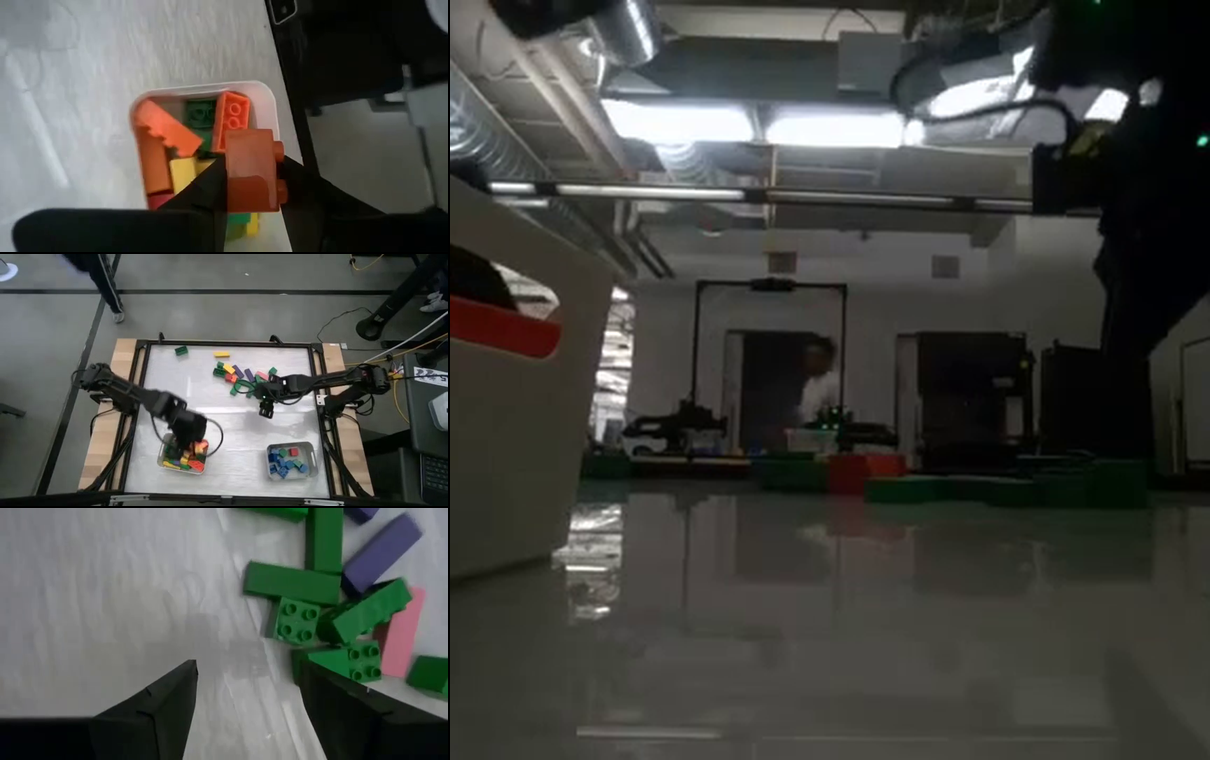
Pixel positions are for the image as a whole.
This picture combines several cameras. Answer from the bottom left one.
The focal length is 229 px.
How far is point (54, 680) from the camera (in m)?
0.171
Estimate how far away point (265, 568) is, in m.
0.172
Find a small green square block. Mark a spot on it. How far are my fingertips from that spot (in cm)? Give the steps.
Where the fingertips would meet: pixel (246, 673), depth ≈ 10.9 cm
Small green square block: pixel (298, 619), depth ≈ 16.8 cm
Ahead = object depth - fingertip depth = 16.8 - 10.9 = 5.9 cm
Right of the fingertips ≈ 4.4 cm
Down from the fingertips ≈ -2.9 cm
Distance = √(ahead² + right² + down²) = √(5.9² + 4.4² + (-2.9)²) = 7.9 cm
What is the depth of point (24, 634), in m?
0.168
